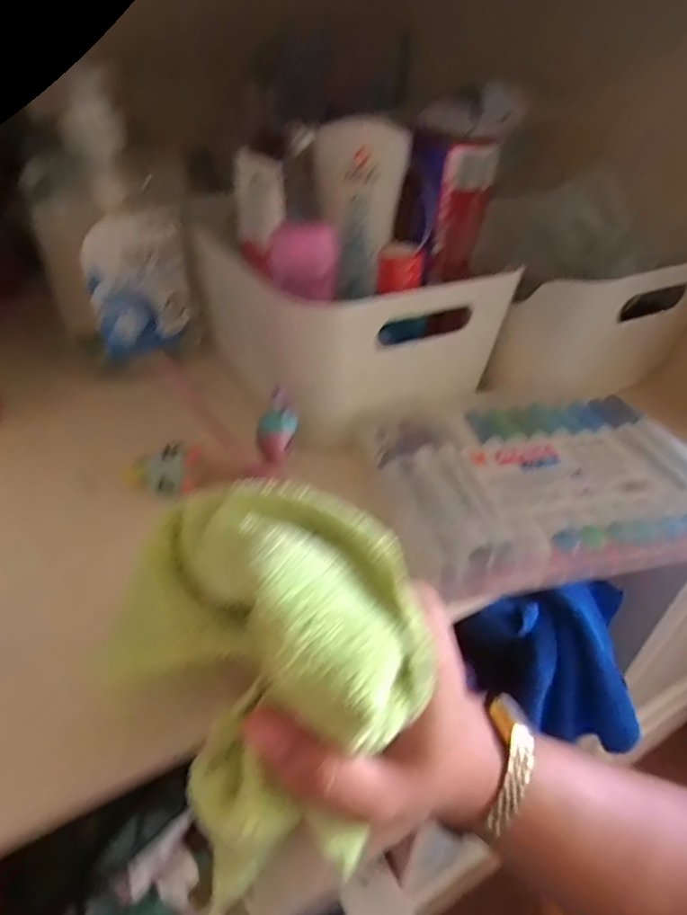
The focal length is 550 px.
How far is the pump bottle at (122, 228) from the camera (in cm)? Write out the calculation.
Opposite edges: (77, 61), (147, 352)
True size ~ 20.3 cm
Size in the image = sqrt((147 - 77)**2 + (352 - 61)**2) = 299 px
Depth = focal length * true size / size in the image = 550 * 20.3 / 299 = 37.3 cm
